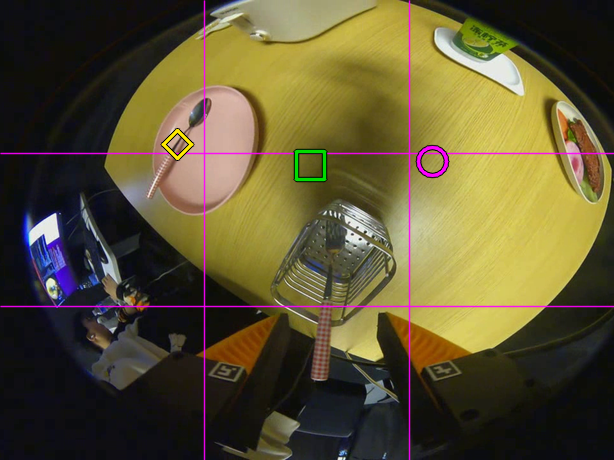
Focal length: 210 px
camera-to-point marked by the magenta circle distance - 0.188 m
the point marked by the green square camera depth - 0.234 m
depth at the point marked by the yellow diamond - 0.264 m
